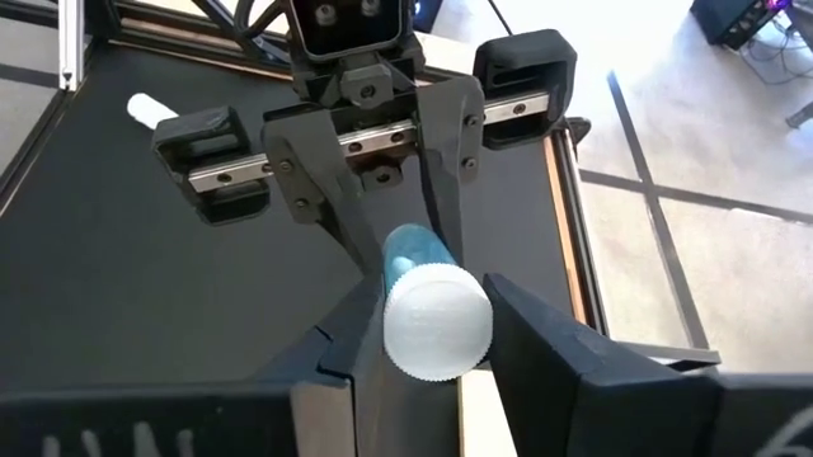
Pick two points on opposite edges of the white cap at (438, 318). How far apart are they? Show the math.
Physical span ~ 2.8 cm
Opposite edges: (438, 264), (438, 380)
Apparent span = 380 - 264 = 116 px
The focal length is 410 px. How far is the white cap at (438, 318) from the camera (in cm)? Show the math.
Distance from the camera = focal length * physical span / apparent span = 410 * 2.8 / 116 = 9.9 cm
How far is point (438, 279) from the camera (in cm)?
9.0
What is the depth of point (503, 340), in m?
0.09
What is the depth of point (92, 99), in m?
0.56
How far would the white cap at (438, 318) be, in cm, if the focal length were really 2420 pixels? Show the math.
Distance from the camera = focal length * physical span / apparent span = 2420 * 2.8 / 116 = 58.4 cm
